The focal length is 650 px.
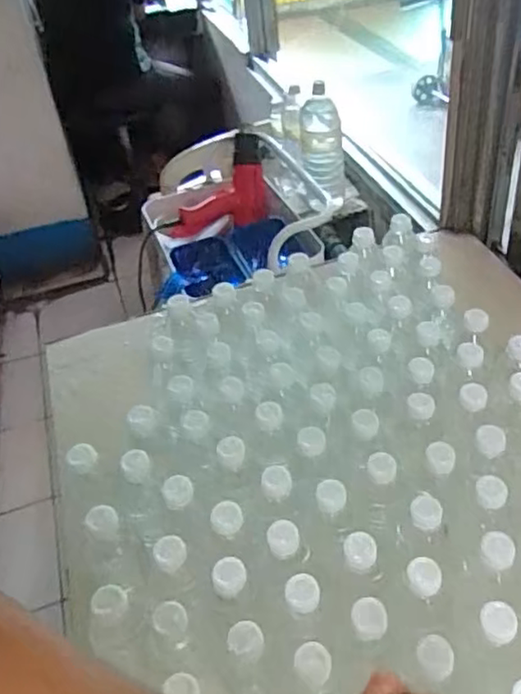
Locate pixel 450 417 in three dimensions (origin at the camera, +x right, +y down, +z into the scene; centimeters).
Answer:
(20.6, 7.5, 70.2)

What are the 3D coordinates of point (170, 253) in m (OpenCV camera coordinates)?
(-0.187, -0.198, 1.367)

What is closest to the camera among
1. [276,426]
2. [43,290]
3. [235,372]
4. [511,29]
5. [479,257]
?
[276,426]

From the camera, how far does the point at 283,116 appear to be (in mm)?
1423

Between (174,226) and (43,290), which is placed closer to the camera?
(174,226)

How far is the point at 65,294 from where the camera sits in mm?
2504

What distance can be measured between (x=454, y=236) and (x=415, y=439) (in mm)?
553

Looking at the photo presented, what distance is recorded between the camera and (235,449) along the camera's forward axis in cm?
64.6

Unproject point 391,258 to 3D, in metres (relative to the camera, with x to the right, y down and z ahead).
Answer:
(0.174, -0.118, 0.848)

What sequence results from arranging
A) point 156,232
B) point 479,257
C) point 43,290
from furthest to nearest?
point 43,290
point 156,232
point 479,257

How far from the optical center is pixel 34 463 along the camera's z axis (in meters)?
1.97

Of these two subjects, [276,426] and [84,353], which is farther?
[84,353]

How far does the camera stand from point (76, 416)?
934 mm

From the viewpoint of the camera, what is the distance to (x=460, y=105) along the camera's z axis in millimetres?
1063

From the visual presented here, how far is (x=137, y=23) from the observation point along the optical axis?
2360 millimetres

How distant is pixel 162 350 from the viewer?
766 mm

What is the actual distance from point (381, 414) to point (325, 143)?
30.90 inches

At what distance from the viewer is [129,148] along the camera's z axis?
273.1 centimetres

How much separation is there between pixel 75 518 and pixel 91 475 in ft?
0.14

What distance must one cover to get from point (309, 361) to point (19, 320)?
6.360ft

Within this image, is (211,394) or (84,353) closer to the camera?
(211,394)

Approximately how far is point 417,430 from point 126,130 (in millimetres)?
2279

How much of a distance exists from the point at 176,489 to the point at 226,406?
0.12m
